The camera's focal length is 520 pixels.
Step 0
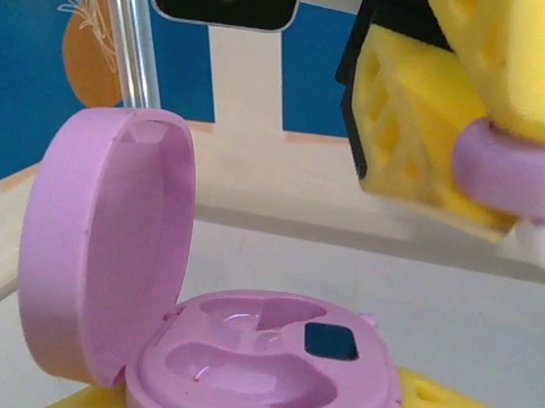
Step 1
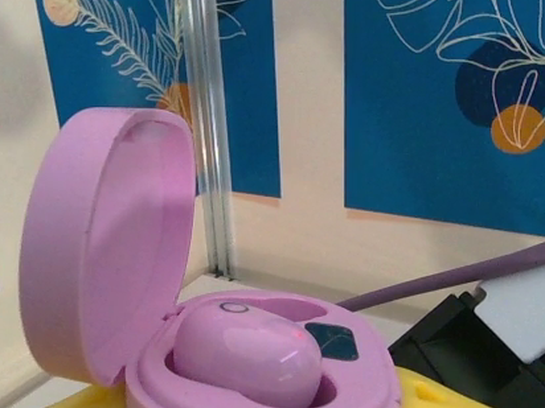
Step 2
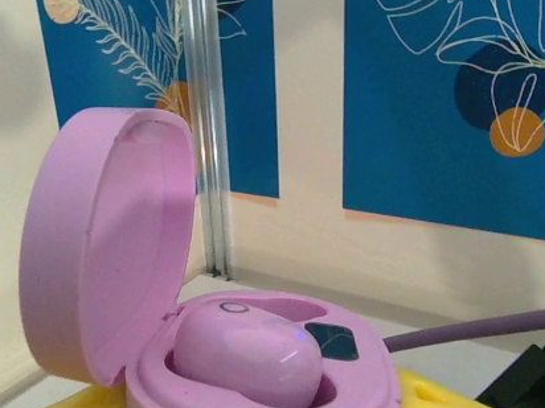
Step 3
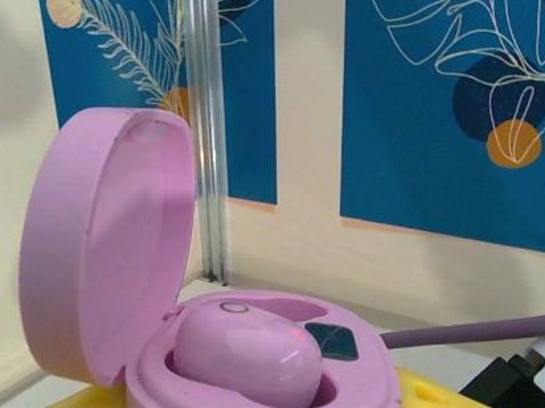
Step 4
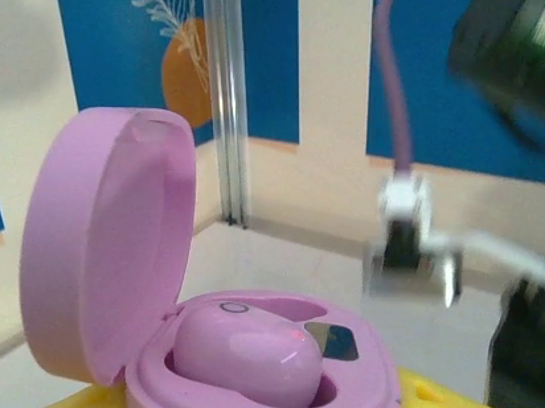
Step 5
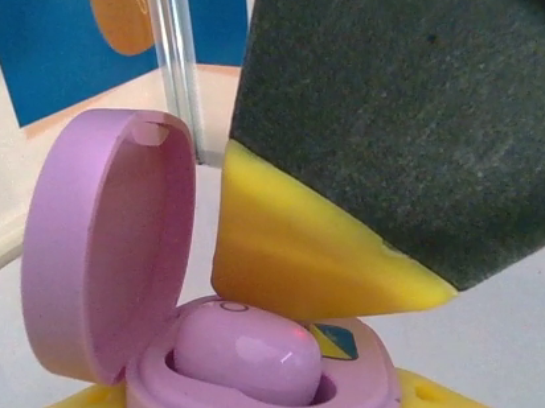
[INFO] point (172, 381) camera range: 6.4 cm.
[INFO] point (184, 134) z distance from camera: 9.5 cm.
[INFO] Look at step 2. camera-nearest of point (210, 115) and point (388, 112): Point (388, 112).
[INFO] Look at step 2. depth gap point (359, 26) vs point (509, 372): 52.2 cm.
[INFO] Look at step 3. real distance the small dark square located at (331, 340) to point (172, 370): 2.6 cm.
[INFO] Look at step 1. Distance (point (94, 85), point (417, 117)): 42.7 cm.
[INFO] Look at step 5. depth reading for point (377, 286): 6.7 cm.
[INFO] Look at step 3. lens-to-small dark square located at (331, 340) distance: 8.4 cm.
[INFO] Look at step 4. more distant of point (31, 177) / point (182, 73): Point (182, 73).
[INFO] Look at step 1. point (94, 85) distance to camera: 67.2 cm.
